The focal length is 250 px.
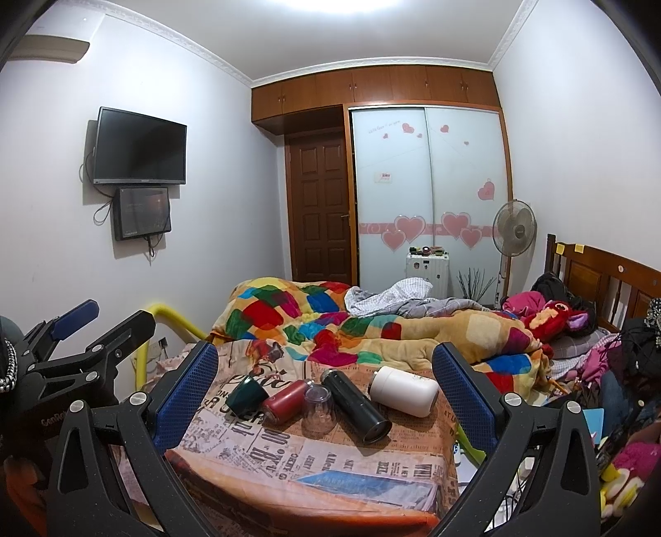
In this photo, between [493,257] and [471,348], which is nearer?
[471,348]

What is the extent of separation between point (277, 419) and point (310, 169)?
2.93 m

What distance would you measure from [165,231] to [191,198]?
1.387 feet

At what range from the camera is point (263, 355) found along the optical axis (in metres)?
0.82

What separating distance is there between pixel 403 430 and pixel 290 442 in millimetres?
224

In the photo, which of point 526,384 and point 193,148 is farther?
point 193,148

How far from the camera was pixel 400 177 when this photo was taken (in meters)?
2.12

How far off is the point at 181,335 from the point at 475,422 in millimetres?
1880

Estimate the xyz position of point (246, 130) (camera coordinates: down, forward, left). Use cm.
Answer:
(-147.5, 226.1, 78.7)

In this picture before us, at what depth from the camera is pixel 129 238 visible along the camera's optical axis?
109.4cm

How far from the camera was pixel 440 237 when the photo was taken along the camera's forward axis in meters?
2.12

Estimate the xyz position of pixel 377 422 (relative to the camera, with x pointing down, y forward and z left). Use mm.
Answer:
(263, 389, -97)

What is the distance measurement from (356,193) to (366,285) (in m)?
0.88

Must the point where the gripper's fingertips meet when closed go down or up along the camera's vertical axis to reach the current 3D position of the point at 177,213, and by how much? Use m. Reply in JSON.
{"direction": "up", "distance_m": 0.450}

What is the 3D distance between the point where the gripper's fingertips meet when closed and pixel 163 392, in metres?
0.08

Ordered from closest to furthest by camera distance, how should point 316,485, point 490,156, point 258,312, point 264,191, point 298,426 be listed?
point 316,485
point 298,426
point 258,312
point 490,156
point 264,191

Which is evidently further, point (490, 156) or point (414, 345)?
point (490, 156)

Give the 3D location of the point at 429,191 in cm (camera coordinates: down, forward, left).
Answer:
(-73.6, 206.4, -95.8)

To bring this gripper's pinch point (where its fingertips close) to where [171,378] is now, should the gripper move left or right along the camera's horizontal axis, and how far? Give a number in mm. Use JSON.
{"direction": "left", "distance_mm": 59}

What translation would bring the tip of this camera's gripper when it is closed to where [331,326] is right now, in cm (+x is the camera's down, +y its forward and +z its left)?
(18.2, 91.5, -3.5)

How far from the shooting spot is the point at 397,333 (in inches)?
36.71

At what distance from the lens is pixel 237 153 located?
2166 mm

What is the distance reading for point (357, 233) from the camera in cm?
236.1

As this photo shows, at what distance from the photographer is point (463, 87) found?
1655 mm

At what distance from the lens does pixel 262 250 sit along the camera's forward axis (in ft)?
9.07

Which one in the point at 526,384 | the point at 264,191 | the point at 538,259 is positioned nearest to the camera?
the point at 526,384

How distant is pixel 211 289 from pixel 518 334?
2.01 metres
